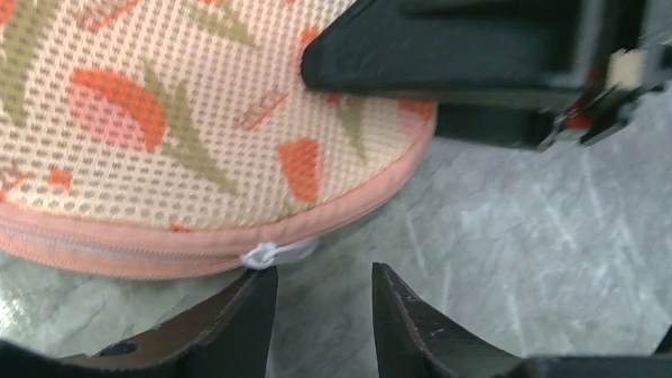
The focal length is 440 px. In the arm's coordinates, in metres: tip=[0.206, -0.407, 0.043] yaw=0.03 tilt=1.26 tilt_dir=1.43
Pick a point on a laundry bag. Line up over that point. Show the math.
Laundry bag: at (160, 145)
Spot straight below the gripper: (295, 282)
Gap right in the picture ≈ -0.057 m
Gap up in the picture ≈ 0.028 m
Picture right, in the arm's axes = (cos(yaw), sin(yaw)) = (cos(0.03), sin(0.03)) = (1.000, 0.030)
Picture up, in the arm's axes = (-sin(yaw), cos(yaw)) = (-0.030, 1.000)
Move = gap right × picture right + gap up × picture up = -0.057 × (1.000, 0.030) + 0.028 × (-0.030, 1.000) = (-0.058, 0.026) m
Target = tip + move = (0.206, -0.407) + (-0.058, 0.026) = (0.148, -0.381) m
Distance to move = √((-0.058)² + 0.026²) = 0.064 m
Already lined up (within 0.02 m)? 0.064 ≥ 0.02, so no
